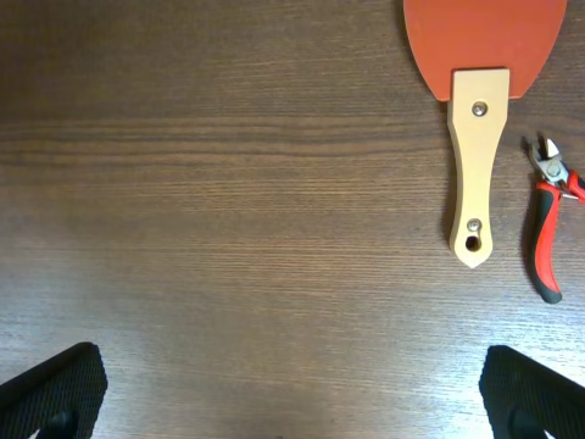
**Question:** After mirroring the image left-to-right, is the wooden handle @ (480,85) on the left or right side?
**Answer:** left

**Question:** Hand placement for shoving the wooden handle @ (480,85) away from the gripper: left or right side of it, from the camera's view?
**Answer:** left

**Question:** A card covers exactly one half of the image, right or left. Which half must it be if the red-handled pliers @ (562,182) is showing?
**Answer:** left

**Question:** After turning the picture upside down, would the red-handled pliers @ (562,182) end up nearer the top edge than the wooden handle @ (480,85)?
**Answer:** yes

